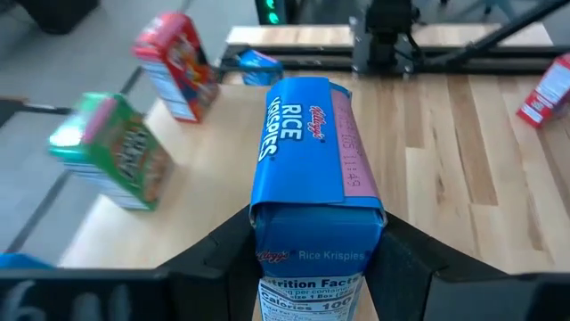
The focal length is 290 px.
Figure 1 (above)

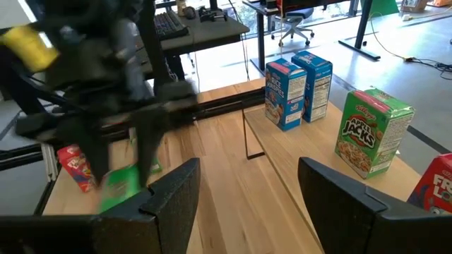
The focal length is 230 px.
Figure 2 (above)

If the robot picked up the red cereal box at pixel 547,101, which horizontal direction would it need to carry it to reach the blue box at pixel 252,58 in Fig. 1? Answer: left
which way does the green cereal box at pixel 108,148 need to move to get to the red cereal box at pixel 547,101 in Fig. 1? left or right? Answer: right
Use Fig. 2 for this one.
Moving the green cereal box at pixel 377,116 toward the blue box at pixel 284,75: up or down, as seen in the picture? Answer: up
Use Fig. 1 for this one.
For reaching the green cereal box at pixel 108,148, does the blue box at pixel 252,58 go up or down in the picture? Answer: down
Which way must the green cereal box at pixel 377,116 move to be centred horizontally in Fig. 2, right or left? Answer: left
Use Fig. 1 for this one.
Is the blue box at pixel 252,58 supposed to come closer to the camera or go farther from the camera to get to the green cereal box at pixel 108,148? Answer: closer
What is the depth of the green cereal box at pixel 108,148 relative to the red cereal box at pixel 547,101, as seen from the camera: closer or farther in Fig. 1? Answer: closer
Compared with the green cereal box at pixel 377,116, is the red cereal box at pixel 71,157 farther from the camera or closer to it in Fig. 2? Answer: farther
